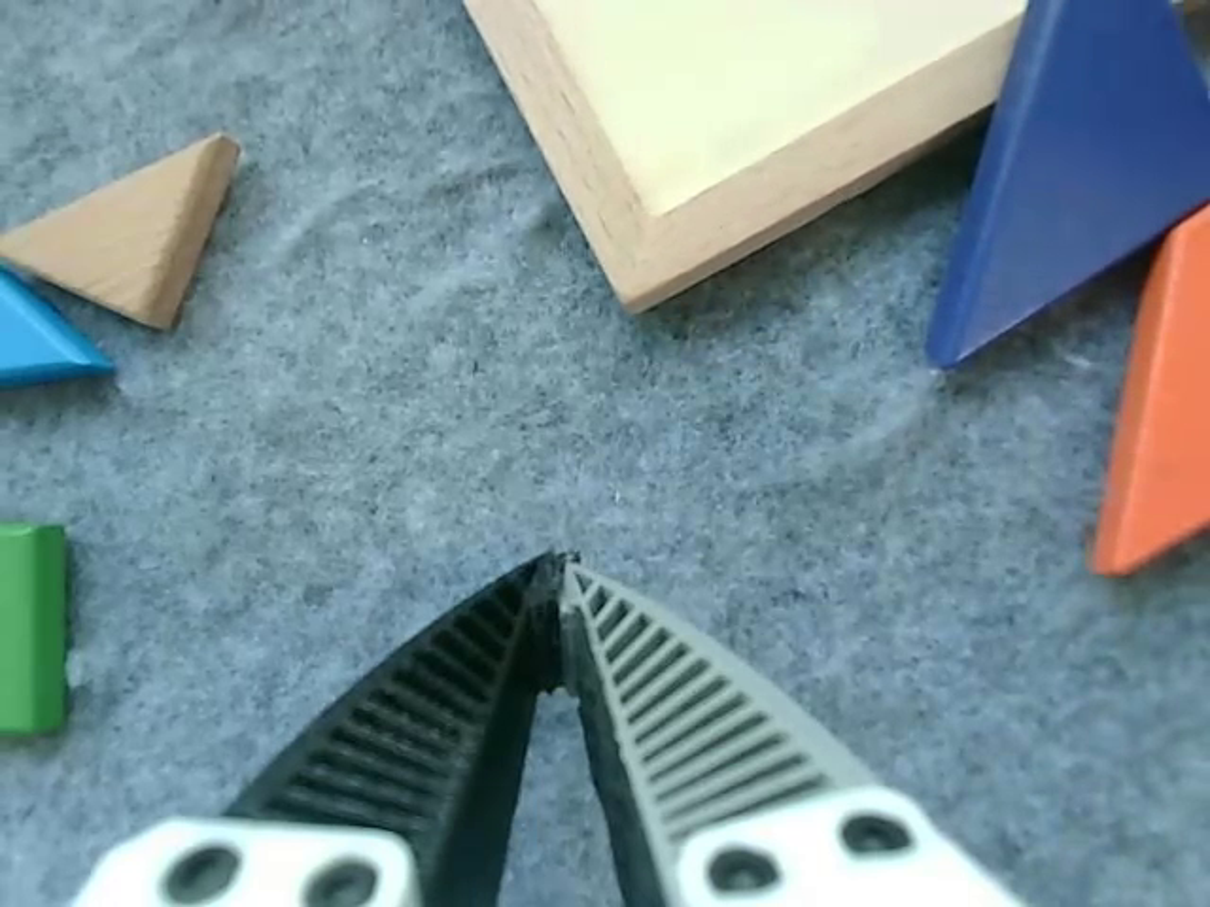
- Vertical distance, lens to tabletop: 13.2 centimetres
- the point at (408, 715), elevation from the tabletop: 4.0 centimetres
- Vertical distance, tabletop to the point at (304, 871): 6.5 centimetres
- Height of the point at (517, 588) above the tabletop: 1.5 centimetres
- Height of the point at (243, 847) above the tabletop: 6.3 centimetres
